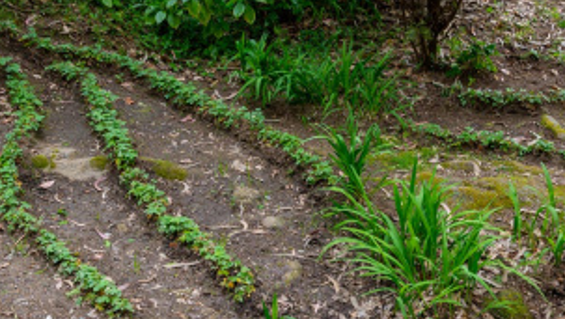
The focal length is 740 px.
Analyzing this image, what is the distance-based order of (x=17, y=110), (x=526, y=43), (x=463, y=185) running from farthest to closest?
(x=526, y=43) > (x=17, y=110) > (x=463, y=185)

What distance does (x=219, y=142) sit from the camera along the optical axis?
17.2 feet

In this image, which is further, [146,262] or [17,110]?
[17,110]

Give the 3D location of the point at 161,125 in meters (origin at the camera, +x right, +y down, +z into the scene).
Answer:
(-0.85, -0.24, 5.43)

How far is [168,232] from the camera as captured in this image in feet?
14.0

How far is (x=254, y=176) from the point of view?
4.86m

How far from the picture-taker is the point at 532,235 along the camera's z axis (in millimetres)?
4123

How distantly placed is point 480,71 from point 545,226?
2.27m

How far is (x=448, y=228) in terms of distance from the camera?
3.90 m

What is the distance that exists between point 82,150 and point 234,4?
183 centimetres

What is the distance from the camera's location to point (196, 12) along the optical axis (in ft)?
19.8

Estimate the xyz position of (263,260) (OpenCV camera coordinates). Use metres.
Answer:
(-0.09, 0.55, 4.13)

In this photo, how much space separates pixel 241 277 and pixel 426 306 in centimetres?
95

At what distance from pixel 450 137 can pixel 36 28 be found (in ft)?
11.7

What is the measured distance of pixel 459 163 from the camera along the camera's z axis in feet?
16.1

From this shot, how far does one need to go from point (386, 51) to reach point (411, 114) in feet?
3.35

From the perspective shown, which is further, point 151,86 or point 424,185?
point 151,86

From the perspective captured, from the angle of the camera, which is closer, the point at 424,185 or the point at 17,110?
the point at 424,185

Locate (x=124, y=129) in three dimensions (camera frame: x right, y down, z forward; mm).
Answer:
(-1046, -201, 5150)

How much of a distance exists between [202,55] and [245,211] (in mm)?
2198

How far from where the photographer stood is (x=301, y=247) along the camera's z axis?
4.24 m

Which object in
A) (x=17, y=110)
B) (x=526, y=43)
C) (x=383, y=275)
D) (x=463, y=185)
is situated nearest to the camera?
(x=383, y=275)

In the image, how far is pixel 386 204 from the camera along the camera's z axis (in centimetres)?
441
